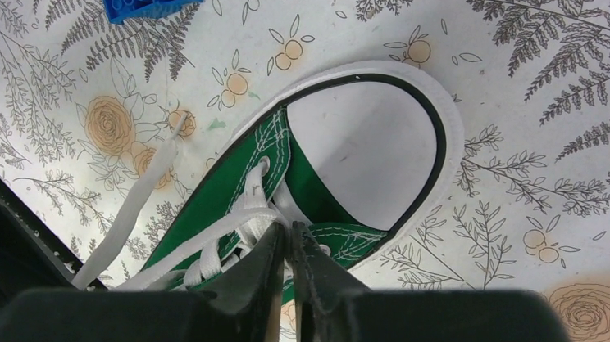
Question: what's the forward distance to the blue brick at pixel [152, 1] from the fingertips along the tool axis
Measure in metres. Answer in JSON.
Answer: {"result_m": 0.104}

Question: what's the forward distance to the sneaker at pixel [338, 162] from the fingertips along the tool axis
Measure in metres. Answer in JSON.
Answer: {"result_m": 0.019}

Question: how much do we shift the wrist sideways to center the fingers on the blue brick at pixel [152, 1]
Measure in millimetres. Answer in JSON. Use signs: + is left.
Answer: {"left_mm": 69}

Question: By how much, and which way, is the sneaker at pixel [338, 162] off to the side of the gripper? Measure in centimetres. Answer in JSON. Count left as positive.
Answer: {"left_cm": -2.1}

